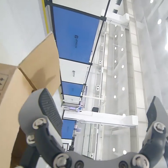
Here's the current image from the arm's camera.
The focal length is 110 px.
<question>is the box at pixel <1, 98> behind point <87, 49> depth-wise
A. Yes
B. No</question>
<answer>B</answer>
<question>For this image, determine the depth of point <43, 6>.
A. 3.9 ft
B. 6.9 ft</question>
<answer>B</answer>
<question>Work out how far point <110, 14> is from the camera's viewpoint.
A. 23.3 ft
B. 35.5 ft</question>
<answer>A</answer>
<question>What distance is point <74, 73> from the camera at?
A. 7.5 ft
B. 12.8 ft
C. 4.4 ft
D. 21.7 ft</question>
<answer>B</answer>
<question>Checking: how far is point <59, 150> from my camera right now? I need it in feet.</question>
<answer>0.2 ft</answer>
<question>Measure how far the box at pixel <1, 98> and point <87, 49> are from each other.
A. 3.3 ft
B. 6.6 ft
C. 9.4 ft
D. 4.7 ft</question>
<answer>C</answer>
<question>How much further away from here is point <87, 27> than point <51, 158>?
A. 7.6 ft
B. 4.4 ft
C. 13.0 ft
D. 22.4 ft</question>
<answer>A</answer>
